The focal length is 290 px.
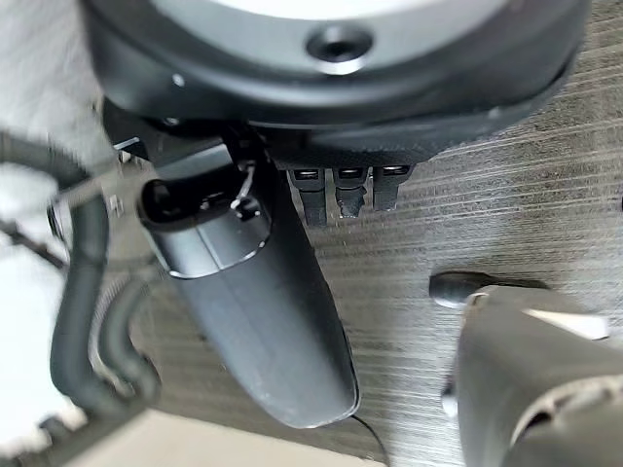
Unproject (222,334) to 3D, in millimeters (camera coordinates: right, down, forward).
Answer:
(-21, 23, 71)

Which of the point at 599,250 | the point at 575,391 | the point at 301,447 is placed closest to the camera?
the point at 575,391

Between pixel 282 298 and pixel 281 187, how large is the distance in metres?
0.027

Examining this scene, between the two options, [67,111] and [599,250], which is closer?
[599,250]

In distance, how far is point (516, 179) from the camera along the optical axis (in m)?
0.501

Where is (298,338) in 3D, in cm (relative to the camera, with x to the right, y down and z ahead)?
(-0.3, 2.5, 7.6)

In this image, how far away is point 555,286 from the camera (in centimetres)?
49.9

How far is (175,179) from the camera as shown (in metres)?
0.061

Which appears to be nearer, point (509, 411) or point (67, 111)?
point (509, 411)

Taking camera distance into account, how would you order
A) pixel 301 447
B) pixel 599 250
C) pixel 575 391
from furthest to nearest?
pixel 301 447, pixel 599 250, pixel 575 391

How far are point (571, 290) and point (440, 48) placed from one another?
630 mm

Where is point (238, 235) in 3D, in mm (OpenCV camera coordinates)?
(-15, -1, 61)

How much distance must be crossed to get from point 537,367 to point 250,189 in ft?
0.824

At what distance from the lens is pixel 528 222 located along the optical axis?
503 millimetres

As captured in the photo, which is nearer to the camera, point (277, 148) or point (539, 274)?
point (277, 148)

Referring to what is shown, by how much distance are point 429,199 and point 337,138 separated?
54.8cm

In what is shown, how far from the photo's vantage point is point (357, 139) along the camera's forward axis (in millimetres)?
62

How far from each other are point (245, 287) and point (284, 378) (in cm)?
3.0

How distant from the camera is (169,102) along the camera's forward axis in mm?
51

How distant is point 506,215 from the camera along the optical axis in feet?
1.681

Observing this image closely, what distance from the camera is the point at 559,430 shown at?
163mm

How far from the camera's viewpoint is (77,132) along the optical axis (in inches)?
36.17

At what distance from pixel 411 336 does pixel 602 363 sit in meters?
0.431
